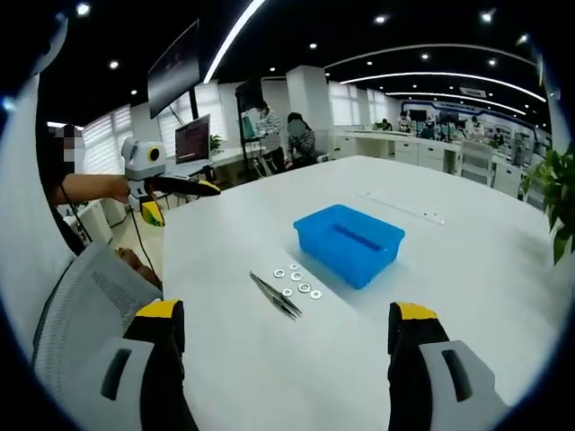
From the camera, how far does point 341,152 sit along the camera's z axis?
3.23 metres

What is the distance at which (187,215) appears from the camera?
1.925ft

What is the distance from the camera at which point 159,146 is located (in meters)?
0.26

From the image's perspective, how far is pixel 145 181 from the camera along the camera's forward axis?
26.0 cm

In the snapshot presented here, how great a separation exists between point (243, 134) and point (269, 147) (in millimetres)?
529

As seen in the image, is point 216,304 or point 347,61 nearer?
point 216,304

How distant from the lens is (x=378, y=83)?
4302 mm

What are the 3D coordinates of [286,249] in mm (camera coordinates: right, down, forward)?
(-5, 58, 359)

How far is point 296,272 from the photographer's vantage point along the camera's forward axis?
299 millimetres

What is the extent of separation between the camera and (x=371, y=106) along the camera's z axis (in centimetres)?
513.1

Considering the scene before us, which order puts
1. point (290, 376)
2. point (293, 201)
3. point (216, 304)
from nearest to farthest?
point (290, 376)
point (216, 304)
point (293, 201)

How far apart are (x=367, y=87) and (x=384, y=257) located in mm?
6844

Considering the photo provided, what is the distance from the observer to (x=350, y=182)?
663mm

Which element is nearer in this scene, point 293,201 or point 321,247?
point 321,247

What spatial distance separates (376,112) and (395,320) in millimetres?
7032

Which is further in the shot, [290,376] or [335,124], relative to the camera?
[335,124]

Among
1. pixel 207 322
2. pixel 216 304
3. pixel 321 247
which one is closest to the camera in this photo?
pixel 207 322

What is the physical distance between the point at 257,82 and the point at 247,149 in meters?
0.84

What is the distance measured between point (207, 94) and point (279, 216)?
14.177 ft

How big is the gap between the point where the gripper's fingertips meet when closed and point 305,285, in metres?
0.15

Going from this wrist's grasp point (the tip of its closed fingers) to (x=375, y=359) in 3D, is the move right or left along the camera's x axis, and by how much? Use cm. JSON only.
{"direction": "right", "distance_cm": 9.0}

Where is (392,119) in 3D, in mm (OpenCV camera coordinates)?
(3668, -3510, 5346)

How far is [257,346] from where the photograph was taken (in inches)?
7.35

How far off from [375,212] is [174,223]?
1.974ft

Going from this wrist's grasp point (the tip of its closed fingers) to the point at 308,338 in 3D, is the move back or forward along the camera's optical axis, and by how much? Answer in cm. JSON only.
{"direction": "forward", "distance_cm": 6.5}

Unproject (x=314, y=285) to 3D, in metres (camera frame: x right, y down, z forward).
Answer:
(0.037, 0.100, 0.268)

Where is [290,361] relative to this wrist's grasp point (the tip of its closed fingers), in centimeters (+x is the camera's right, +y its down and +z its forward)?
(-0.2, 9.5, 4.0)
